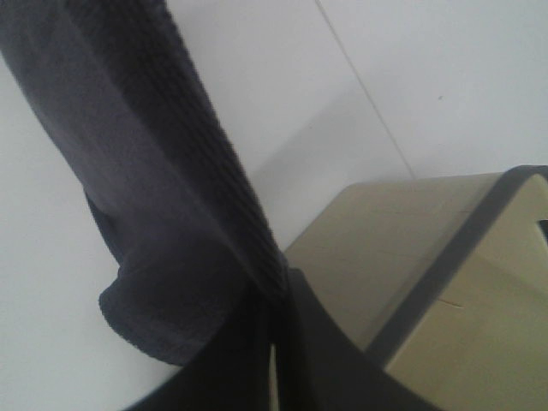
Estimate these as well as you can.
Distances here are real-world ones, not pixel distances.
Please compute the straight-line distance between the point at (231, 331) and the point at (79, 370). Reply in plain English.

I'd say 33.9 centimetres.

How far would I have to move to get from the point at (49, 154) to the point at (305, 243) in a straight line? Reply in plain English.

Around 24.3 centimetres.

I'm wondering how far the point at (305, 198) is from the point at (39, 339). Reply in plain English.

I'd say 27.4 centimetres.

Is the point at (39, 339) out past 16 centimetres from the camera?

Yes.

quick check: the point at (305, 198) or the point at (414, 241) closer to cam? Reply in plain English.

Looks like the point at (414, 241).

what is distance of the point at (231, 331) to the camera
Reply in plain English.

The camera is 8.4 centimetres from the point at (231, 331).

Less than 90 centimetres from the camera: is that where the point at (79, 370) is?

Yes.

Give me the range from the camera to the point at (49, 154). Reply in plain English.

The camera is 34.0 centimetres from the point at (49, 154).

